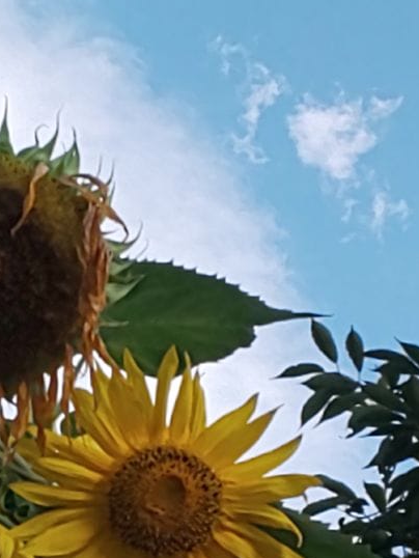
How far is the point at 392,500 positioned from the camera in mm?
2210

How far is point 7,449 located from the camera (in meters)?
0.70

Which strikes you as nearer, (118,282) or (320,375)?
(118,282)

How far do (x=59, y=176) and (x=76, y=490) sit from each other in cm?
17

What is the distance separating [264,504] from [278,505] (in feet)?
0.08

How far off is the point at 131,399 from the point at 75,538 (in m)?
0.08

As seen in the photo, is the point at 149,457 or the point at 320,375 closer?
the point at 149,457

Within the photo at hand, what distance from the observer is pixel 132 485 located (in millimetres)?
772

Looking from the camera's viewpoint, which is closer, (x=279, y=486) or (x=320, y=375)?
(x=279, y=486)

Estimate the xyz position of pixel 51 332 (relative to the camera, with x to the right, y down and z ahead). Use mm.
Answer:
(-77, 26, 701)

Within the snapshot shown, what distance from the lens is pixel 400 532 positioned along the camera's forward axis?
204cm

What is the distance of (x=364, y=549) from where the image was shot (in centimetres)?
76

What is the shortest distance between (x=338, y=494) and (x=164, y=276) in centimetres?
145

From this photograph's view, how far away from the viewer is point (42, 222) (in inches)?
27.4

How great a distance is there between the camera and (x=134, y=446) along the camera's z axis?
0.77 meters

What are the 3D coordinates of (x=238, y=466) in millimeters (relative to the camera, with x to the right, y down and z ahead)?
(16, 102, 781)

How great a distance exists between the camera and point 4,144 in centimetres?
72

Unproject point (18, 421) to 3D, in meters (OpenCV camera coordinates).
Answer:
(-0.09, 0.07, 0.71)

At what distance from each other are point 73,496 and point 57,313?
0.39 ft

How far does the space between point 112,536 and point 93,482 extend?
32mm

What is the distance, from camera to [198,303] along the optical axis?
31.0 inches
